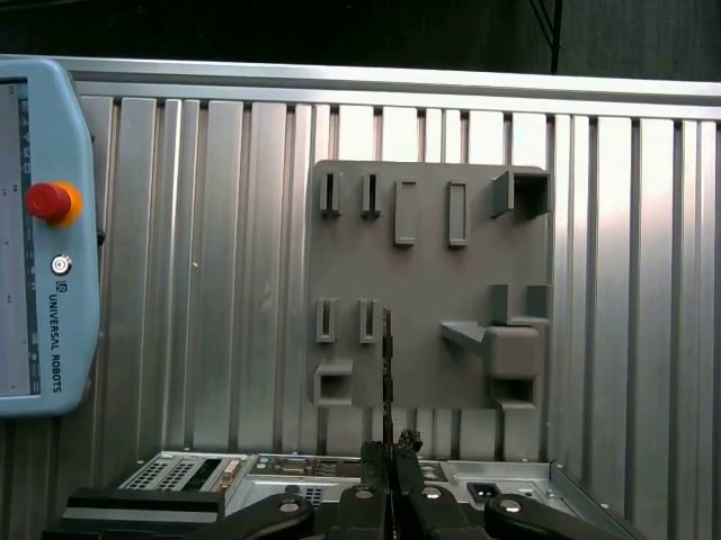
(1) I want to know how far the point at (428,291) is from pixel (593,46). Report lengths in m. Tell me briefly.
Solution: approx 1.25 meters
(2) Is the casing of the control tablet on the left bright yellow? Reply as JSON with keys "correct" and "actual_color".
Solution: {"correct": false, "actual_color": "light blue"}
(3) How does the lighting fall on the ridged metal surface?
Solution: Uneven, with bright reflections
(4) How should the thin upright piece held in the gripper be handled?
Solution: Hold it gently but securely and move it slowly so it doesn't bend or knock against anything.
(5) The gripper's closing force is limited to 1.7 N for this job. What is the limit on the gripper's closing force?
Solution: The gripper's closing force is limited to 1.7 N.
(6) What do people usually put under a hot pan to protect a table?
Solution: A trivet or heat mat
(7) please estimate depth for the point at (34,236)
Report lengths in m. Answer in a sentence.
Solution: Its depth is about 0.36 meters.
